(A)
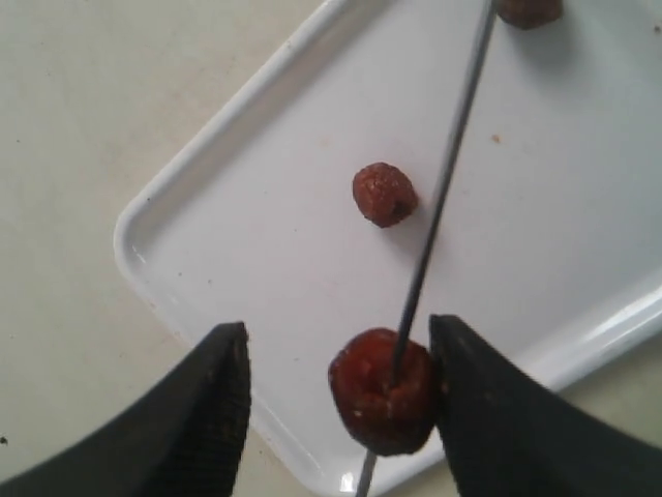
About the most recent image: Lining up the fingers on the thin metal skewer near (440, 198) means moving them 4.7 centimeters right and 0.4 centimeters up.
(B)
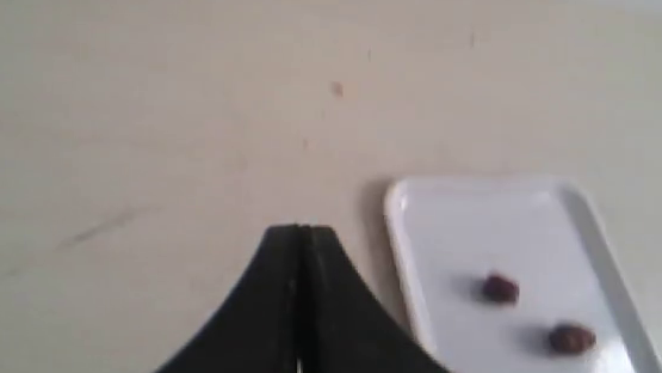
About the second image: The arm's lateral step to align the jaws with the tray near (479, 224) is 13.7 centimeters right.
